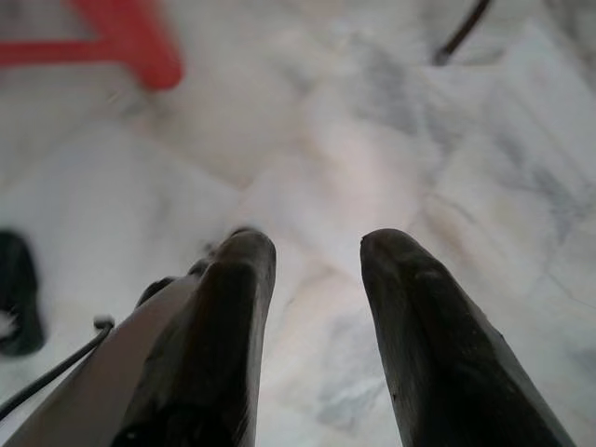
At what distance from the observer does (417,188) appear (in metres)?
0.679

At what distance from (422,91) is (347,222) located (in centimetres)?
27.4

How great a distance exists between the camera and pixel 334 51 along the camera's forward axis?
25.50 inches

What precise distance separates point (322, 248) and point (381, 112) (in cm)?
26.3

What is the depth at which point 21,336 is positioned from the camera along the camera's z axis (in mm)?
579

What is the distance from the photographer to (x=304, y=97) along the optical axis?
2.112 feet

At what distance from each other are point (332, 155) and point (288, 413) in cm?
46.6

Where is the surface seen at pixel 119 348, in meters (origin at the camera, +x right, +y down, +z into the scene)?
(-0.074, 0.054, 0.156)

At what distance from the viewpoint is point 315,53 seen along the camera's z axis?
643 mm

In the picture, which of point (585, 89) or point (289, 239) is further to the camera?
point (585, 89)

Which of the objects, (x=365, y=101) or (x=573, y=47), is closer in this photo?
(x=365, y=101)

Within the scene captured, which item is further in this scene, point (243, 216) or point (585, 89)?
point (585, 89)

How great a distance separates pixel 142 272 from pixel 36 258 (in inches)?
6.40

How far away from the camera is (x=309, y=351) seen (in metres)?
0.663

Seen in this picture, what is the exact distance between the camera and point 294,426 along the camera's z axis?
669 millimetres

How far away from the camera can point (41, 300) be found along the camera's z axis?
598mm

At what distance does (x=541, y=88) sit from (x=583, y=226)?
30.5 centimetres

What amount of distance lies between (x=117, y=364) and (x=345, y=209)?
0.545 m

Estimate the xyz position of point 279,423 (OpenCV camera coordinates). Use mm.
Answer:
(-28, 361, 664)

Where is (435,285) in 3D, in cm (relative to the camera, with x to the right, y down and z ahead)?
(2.5, 1.2, 6.8)

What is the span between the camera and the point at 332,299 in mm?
664
